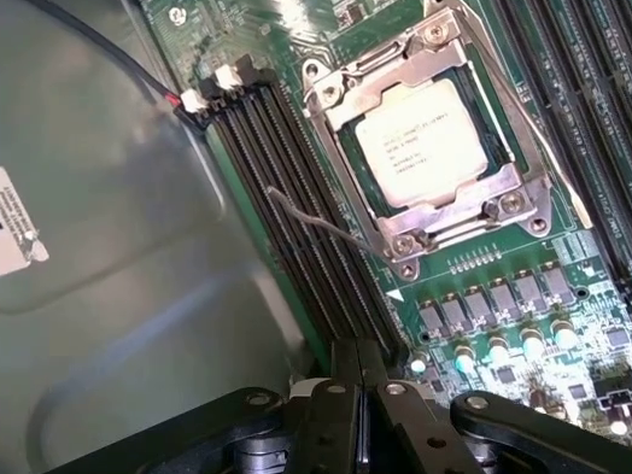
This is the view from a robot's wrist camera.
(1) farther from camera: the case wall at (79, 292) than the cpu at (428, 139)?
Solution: No.
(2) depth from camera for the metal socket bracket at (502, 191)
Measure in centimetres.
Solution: 17.8 cm.
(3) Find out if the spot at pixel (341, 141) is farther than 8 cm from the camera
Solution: Yes.
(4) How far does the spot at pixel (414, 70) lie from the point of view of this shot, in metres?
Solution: 0.177 m.
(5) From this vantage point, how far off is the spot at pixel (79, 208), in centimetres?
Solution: 15.7 cm.
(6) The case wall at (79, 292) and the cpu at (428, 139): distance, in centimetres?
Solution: 13.4 cm.
